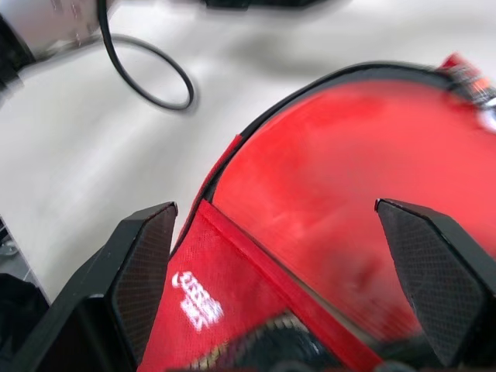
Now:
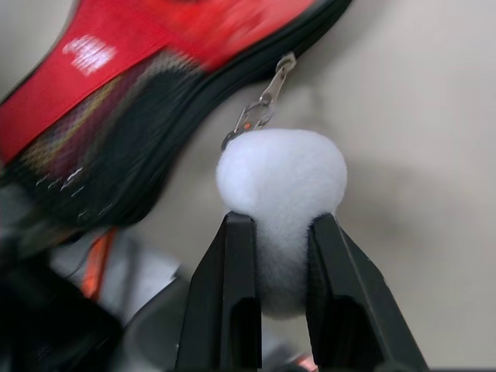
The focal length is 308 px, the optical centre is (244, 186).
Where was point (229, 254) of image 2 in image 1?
on the gripper
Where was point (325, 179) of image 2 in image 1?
out of view
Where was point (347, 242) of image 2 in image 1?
on the gripper
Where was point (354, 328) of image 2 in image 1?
on the gripper
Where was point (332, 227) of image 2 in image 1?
on the gripper
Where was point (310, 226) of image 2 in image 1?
on the gripper
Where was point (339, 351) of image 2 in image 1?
on the gripper
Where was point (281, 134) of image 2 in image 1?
out of view
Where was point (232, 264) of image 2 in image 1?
on the gripper
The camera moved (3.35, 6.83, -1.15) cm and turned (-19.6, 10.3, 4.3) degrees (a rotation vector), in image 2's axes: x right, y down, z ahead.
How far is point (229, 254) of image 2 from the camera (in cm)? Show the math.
Match in image 1: it moves with the camera, so can't triangulate
Depth ≈ 6.8 cm
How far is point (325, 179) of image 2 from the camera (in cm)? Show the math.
Match in image 1: out of view, so can't triangulate
Depth ≈ 8.0 cm
